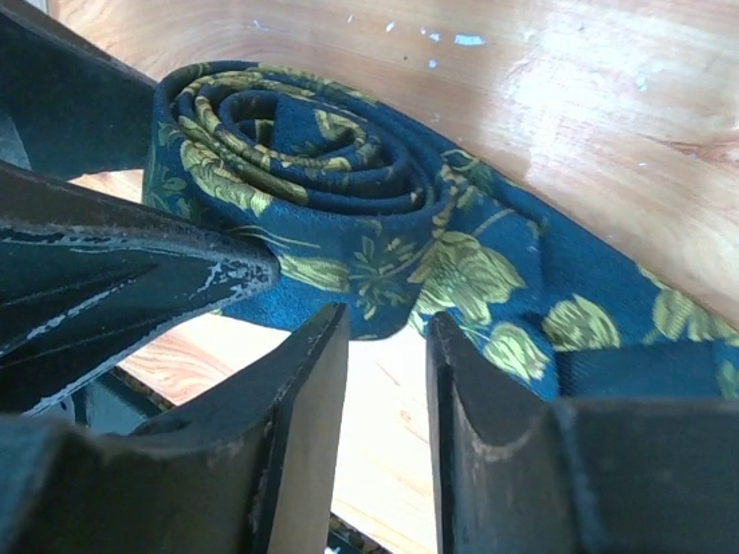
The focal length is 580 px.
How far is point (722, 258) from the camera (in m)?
0.148
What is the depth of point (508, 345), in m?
0.173
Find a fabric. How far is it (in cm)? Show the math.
Location: (407, 236)
Opposite edges: (148, 163), (698, 306)
Size in pixels = sqrt((698 - 148)^2 + (306 - 163)^2) = 568 px
Actual size ≈ 14.7 cm
Distance = focal length * actual size / size in pixels = 580 * 14.7 / 568 = 15.0 cm
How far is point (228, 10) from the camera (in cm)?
20.4
